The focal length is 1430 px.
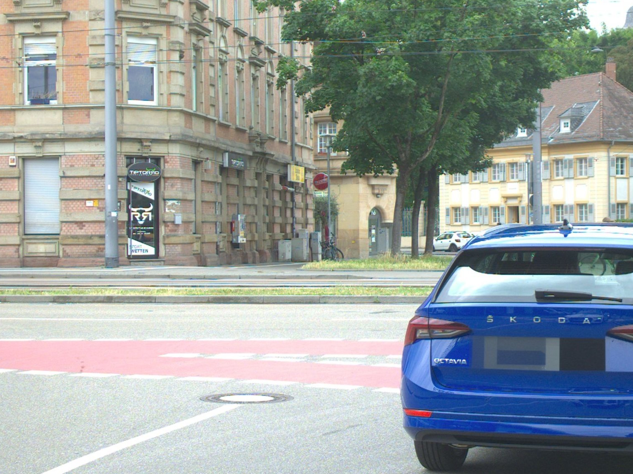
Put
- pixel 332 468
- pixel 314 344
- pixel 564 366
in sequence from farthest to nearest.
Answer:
1. pixel 314 344
2. pixel 332 468
3. pixel 564 366

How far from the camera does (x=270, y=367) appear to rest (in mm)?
14534

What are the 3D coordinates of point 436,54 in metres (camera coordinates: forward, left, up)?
(43.68, -3.68, 5.56)

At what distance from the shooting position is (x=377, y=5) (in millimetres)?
46860

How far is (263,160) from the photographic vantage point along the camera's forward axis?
178 feet

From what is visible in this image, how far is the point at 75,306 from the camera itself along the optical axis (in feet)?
80.3

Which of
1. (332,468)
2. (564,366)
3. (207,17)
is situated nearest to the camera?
(564,366)

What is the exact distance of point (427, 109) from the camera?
148ft

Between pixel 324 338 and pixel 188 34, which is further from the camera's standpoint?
pixel 188 34

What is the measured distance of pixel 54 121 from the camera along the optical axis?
43255mm

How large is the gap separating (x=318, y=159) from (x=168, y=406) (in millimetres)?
53396

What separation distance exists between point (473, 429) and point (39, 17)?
37915 millimetres

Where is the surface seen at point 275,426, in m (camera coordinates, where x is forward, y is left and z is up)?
(10.43, 0.30, -1.38)

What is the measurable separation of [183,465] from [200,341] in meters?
8.94

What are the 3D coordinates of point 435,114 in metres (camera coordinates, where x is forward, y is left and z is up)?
(48.02, -4.01, 4.11)

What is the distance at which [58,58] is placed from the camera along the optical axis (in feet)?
143

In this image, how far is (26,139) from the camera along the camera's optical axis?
4346 centimetres

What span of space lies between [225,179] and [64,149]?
670 centimetres

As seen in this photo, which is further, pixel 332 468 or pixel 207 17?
pixel 207 17

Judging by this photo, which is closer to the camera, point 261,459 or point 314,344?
point 261,459

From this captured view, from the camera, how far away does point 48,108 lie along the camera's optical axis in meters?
43.3

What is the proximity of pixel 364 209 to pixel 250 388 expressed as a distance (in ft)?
209

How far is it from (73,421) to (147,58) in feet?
110
